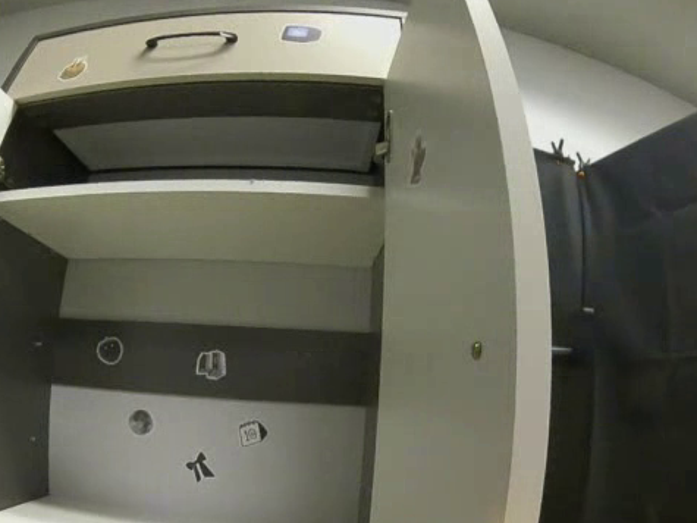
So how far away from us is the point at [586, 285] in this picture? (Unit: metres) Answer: Estimated at 1.083m.
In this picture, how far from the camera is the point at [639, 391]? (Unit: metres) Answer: It's about 0.864m away.
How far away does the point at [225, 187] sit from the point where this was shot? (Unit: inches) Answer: Somewhere near 18.5in.
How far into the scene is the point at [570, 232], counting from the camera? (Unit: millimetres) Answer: I'd say 1136mm.
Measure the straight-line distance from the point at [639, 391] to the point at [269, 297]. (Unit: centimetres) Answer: Around 82.2cm, point to point.
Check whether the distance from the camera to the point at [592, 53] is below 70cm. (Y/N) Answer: N
